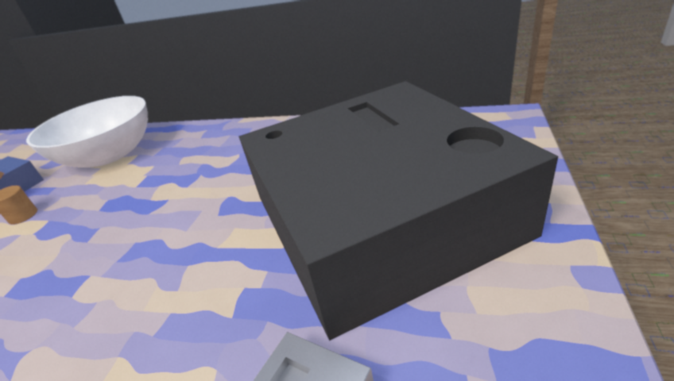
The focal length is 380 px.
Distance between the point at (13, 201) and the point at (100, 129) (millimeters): 201 millimetres
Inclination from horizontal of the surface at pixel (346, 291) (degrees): 90 deg
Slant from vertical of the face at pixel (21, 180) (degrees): 0 deg
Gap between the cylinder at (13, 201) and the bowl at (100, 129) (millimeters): 54 millimetres
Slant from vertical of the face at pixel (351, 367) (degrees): 90 deg
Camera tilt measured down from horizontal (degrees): 35 deg
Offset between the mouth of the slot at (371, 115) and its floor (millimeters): 6 millimetres
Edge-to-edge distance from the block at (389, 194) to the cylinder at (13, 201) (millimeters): 292 millimetres
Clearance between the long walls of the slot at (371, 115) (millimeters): 23 millimetres
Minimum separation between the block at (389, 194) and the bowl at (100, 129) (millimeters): 234 millimetres
